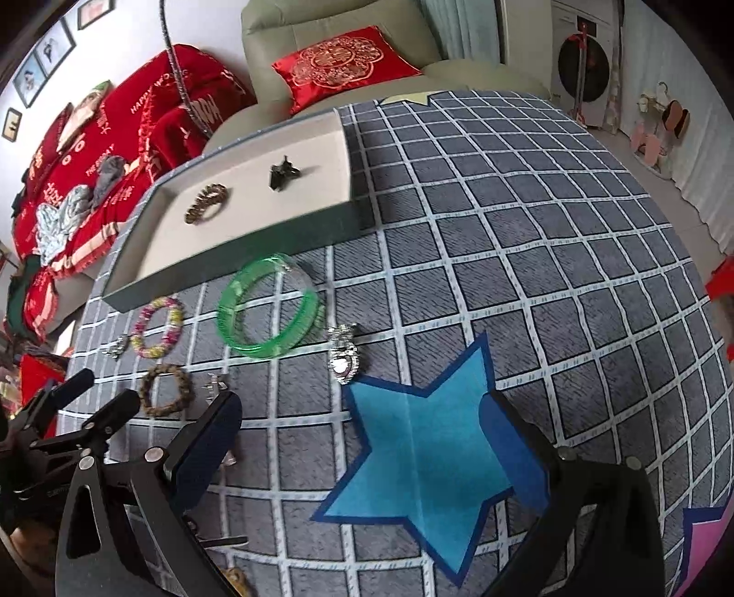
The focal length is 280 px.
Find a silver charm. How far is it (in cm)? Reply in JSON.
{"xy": [342, 351], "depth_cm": 16.2}
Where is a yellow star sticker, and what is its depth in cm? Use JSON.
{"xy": [419, 98], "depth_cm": 32.7}
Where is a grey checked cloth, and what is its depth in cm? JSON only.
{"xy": [500, 222], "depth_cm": 18.3}
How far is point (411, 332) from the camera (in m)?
0.159
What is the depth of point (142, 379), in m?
0.186
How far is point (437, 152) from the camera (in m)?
0.241
